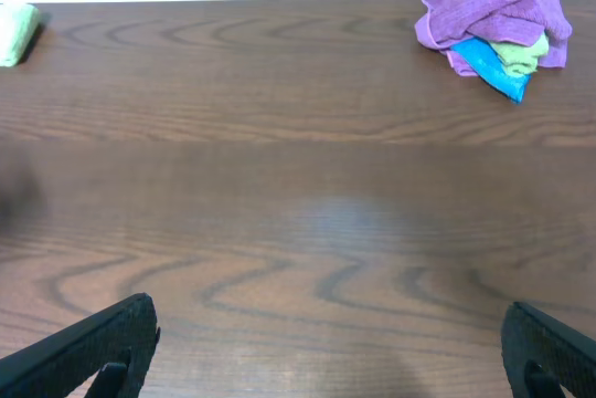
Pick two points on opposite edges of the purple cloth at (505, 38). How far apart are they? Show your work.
Real span ≈ 21.6 cm
Edges: (417, 38), (567, 38)
Span in the image = 567 - 417 = 150 px
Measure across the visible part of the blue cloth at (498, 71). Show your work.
Real span ≈ 12.1 cm
Edges: (461, 42), (523, 91)
Span in the image = √((523 - 461)² + (91 - 42)²) = 79 px
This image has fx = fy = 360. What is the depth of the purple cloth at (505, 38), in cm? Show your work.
Depth = focal length · real span / span in the image = 360 · 21.6 / 150 = 51.8 cm
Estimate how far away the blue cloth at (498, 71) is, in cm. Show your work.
Depth = focal length · real span / span in the image = 360 · 12.1 / 79 = 55.1 cm
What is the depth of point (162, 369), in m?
0.377
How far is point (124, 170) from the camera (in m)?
0.505
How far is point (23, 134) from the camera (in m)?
0.547
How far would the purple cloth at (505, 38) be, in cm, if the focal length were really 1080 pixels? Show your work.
Depth = focal length · real span / span in the image = 1080 · 21.6 / 150 = 155.5 cm
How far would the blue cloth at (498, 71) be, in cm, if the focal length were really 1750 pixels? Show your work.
Depth = focal length · real span / span in the image = 1750 · 12.1 / 79 = 268.0 cm
